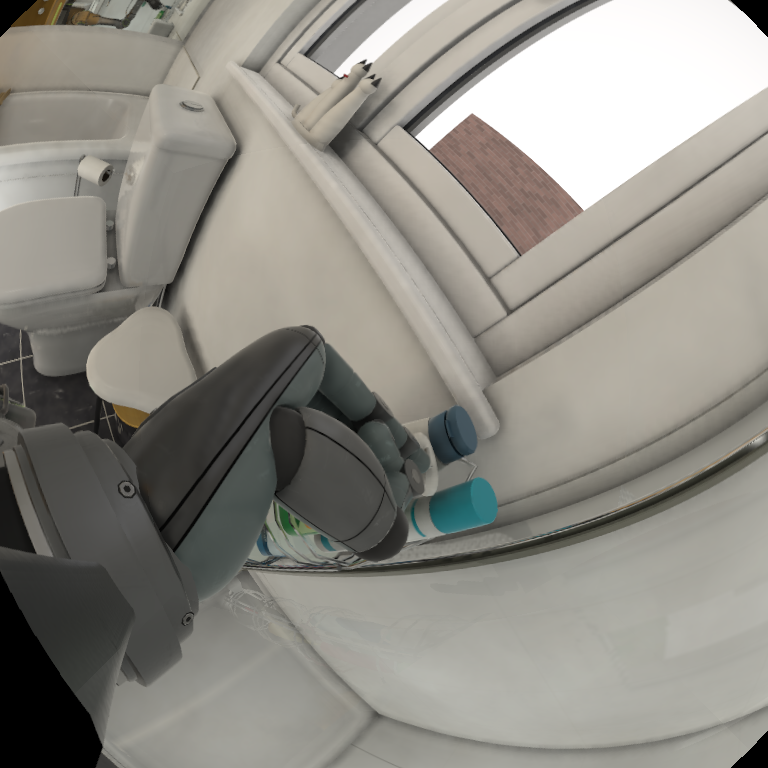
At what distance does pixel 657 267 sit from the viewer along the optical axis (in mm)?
207

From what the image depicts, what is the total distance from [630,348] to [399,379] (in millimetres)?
240

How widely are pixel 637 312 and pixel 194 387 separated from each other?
297 millimetres

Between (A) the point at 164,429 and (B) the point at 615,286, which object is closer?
(A) the point at 164,429

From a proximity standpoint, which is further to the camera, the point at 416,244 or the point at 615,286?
the point at 416,244

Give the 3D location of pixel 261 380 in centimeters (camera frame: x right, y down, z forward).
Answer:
(-3.7, -0.1, 8.9)

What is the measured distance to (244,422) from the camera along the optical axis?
7.4cm

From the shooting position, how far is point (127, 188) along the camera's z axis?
43.4 centimetres

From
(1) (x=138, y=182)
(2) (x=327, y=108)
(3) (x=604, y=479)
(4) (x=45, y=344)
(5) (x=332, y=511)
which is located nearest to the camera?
(5) (x=332, y=511)

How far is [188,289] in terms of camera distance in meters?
0.639

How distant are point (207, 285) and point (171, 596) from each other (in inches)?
26.70

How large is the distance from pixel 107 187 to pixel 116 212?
0.354 meters

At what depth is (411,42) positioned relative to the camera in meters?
0.266

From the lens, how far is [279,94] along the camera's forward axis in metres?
0.411

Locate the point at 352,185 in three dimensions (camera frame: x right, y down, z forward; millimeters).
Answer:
(-41, -255, 344)

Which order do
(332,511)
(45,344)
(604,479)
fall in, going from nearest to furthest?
1. (332,511)
2. (604,479)
3. (45,344)

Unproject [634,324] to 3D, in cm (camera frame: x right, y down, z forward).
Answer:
(21.0, -5.0, 19.9)

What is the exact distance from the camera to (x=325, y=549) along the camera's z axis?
1.023 feet

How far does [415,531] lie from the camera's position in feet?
0.744

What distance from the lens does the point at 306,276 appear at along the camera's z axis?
0.396 m

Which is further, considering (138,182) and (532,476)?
(138,182)

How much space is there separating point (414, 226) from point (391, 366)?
0.578 ft

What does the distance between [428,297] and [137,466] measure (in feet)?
0.976
